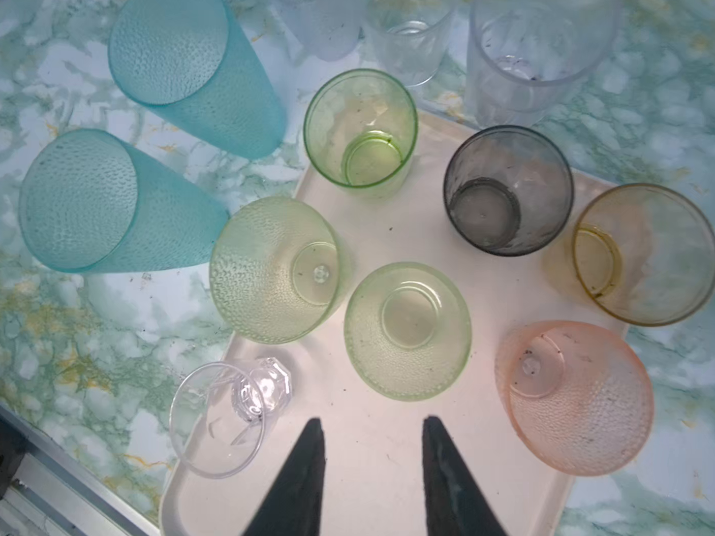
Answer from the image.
Question: From the camera's view, compared with the tray at (372, 517), is the teal dimpled tumbler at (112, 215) right or left?
Options: left | right
Answer: left

Question: On screen, must the teal dimpled tumbler move down or up to reach the tray at (372, 517)?
Options: down | up
Answer: down

